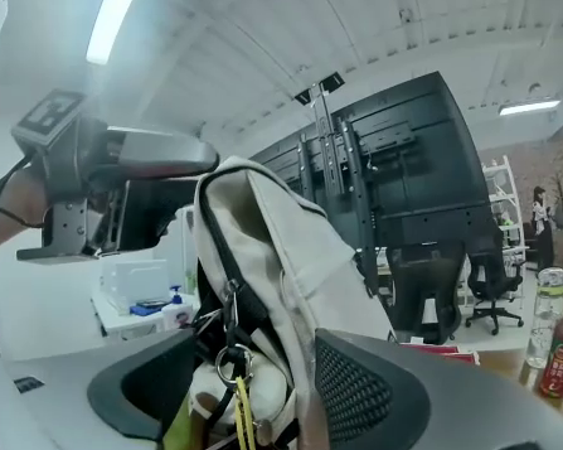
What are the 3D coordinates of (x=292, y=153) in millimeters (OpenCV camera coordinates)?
(73, -431, 1118)

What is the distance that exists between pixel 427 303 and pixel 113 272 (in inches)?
58.81

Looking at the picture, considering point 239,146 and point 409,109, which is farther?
point 239,146

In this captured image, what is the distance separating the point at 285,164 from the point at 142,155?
1.078 metres

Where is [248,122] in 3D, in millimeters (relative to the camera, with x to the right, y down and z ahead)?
(-494, -1659, 2857)

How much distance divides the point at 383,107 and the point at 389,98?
2.27 inches

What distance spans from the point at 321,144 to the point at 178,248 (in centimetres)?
148.5

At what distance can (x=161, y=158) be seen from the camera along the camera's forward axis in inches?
5.19

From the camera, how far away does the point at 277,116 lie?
265.6cm

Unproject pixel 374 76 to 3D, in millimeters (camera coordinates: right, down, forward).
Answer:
(1154, -1767, 1891)

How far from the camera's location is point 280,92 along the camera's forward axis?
7.605 feet

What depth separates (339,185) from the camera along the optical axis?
811mm

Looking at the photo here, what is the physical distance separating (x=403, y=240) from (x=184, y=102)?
2841 millimetres

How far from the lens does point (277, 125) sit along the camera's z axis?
282.9 cm

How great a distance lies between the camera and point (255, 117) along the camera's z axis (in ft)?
9.029

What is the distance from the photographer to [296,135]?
112.6 cm

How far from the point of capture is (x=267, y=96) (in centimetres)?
235.8

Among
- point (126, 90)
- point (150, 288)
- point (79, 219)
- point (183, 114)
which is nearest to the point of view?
point (79, 219)

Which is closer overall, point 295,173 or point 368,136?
point 368,136

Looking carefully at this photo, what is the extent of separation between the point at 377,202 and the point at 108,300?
1.657 m

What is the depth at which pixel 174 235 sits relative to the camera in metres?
1.650

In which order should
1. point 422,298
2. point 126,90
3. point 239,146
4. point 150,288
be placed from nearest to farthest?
point 422,298, point 150,288, point 126,90, point 239,146

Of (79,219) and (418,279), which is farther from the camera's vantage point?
(418,279)
